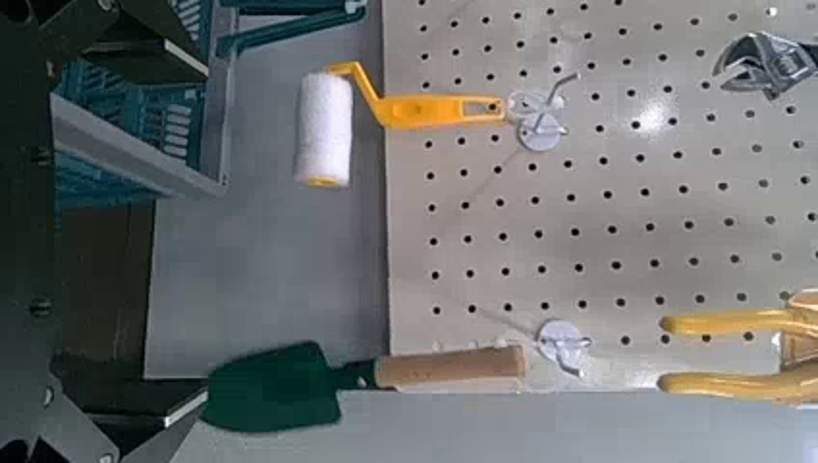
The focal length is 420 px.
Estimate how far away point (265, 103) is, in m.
0.435
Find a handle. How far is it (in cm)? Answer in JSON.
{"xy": [481, 363], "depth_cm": 24.3}
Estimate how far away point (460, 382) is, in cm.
33.2
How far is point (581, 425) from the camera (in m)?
0.344
